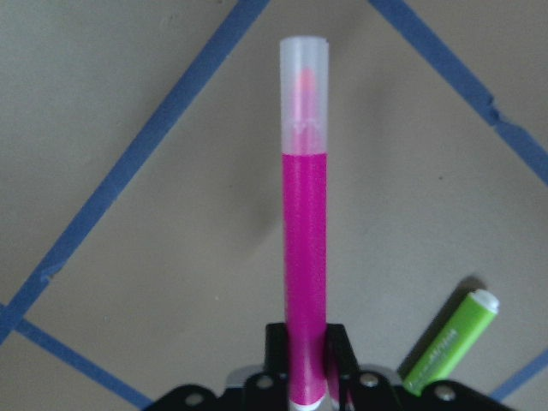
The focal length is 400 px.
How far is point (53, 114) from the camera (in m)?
0.181
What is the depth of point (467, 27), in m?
0.168
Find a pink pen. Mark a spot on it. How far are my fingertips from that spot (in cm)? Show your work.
Where the fingertips would meet: at (305, 348), depth: about 16.0 cm
Pink pen: at (303, 53), depth: about 12.2 cm
Ahead = object depth - fingertip depth = 12.2 - 16.0 = -3.8 cm
Right of the fingertips: about -0.3 cm
Down from the fingertips: about -10.4 cm
Straight-line distance = sqrt(ahead^2 + right^2 + down^2) = sqrt((-3.8)^2 + (-0.3)^2 + (-10.4)^2) = 11.1 cm
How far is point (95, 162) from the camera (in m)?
0.188
